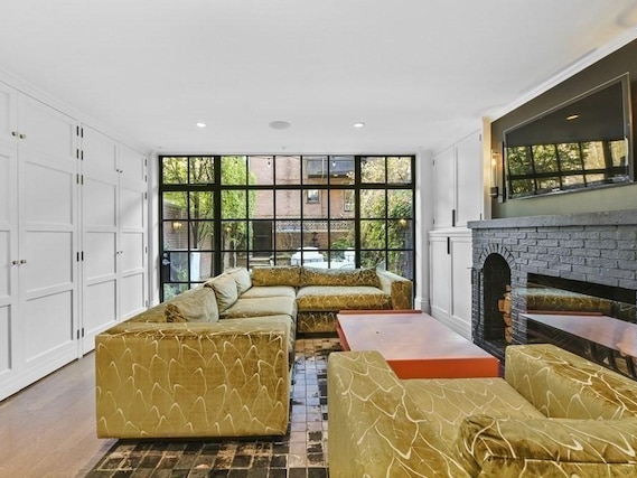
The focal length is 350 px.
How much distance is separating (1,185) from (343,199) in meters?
3.89

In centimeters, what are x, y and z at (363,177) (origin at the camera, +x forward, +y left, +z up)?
(530, -67, 93)

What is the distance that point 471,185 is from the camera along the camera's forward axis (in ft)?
13.2

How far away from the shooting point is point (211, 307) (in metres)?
2.66

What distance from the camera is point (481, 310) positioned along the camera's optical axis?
140 inches

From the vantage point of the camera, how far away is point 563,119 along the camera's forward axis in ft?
8.62

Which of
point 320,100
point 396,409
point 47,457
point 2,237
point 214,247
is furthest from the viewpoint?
point 214,247

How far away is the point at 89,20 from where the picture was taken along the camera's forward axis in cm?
190

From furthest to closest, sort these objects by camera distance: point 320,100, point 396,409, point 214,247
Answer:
point 214,247 > point 320,100 > point 396,409

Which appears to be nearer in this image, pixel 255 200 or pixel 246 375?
pixel 246 375

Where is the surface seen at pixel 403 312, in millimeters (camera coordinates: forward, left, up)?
(3325, -796, -696)

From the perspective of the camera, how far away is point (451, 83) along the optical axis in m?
2.82

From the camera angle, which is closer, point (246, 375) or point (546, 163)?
point (246, 375)

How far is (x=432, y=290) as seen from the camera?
5.07m

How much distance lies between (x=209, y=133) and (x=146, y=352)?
2913 mm

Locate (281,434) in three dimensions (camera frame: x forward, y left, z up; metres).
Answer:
(1.94, 0.21, -1.09)

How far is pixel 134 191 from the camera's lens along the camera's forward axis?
4.43m

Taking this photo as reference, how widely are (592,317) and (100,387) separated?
313 centimetres

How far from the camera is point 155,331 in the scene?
185 centimetres

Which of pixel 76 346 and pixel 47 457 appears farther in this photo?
pixel 76 346

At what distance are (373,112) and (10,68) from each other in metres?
2.94

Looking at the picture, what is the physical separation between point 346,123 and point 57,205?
287 centimetres

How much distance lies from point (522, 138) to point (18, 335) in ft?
14.2
